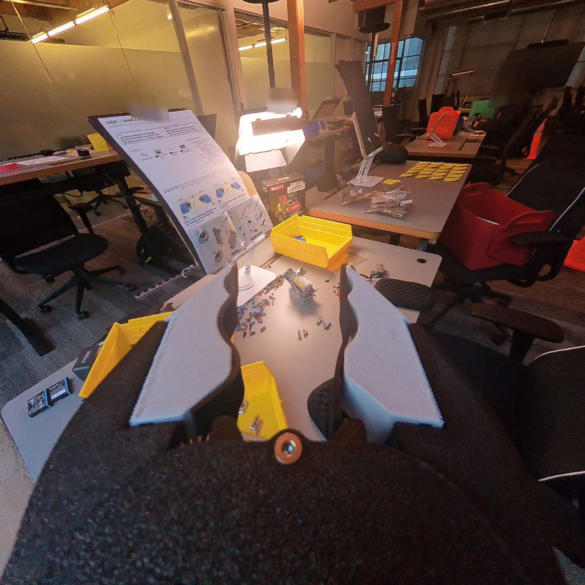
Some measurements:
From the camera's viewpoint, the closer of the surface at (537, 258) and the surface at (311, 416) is the surface at (311, 416).
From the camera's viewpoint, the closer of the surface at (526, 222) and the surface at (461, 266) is the surface at (526, 222).
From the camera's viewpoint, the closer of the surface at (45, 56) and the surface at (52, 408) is the surface at (52, 408).
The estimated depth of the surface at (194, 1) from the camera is 349.9 cm.
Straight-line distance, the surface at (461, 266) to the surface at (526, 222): 31.4 cm.
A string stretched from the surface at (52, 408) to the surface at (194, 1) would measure 535.7 cm.
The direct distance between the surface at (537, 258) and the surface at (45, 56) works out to 467.4 cm.
